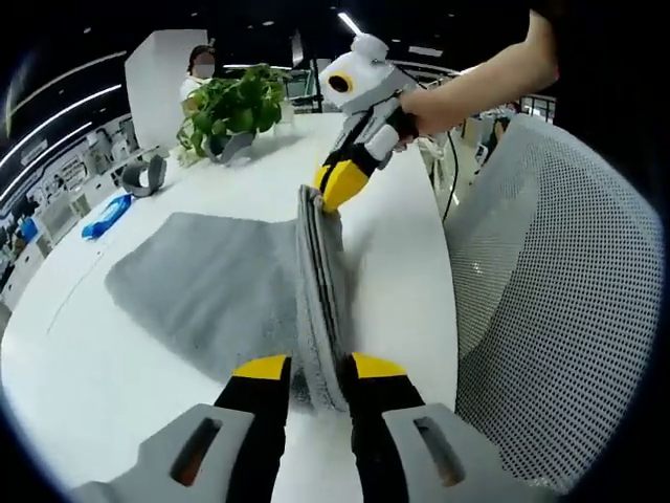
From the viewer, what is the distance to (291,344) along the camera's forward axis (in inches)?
6.22

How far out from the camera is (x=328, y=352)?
113mm

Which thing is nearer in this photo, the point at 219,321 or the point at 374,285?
the point at 219,321

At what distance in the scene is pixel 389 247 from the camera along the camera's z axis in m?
0.24

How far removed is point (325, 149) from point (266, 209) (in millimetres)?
346

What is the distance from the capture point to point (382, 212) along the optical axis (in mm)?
302

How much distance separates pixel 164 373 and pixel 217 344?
60 mm

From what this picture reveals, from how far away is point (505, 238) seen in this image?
0.544ft

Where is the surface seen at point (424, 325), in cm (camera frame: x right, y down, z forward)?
(8.3, 5.9, 16.7)

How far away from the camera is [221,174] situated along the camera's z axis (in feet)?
1.58

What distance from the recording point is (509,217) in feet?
0.54

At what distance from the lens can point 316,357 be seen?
0.375ft

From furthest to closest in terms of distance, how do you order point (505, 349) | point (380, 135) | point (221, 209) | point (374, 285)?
point (221, 209) → point (374, 285) → point (380, 135) → point (505, 349)

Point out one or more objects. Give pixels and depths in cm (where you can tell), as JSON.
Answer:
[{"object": "white table", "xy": [93, 377]}, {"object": "mesh chair", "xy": [544, 292]}, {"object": "grey towel", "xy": [204, 287], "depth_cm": 20.5}, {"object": "potted plant", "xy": [236, 104], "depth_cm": 48.2}]

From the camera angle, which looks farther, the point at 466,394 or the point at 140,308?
the point at 140,308

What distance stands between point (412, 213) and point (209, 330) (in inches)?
11.51

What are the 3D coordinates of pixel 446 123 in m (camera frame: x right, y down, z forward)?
(0.144, -0.158, 0.203)

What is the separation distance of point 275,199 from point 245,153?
30.1 centimetres
